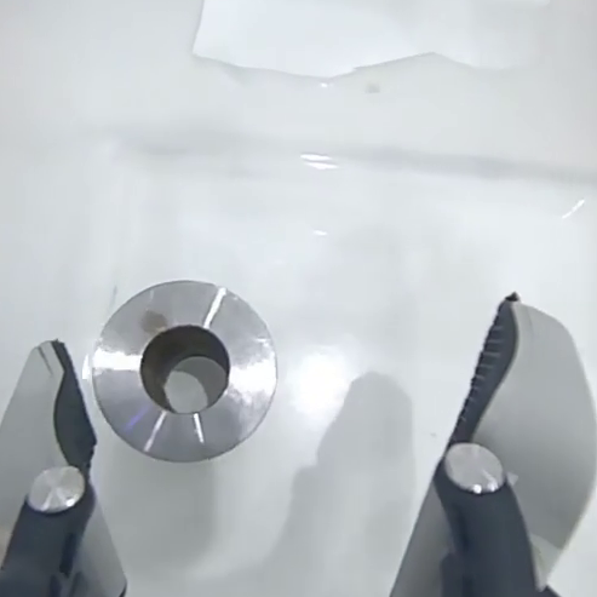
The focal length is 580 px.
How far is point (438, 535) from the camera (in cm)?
8.0
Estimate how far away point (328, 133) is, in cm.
17.5
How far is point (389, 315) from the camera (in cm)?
17.6
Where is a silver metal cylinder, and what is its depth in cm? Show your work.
Location: (184, 366)
Endpoints: (106, 416), (264, 326)
Size in pixels = sqrt((264 - 106)^2 + (416 - 326)^2) = 182 px
Physical size: about 3.7 cm
Depth = focal length * physical size / size in pixels = 580 * 3.7 / 182 = 11.8 cm
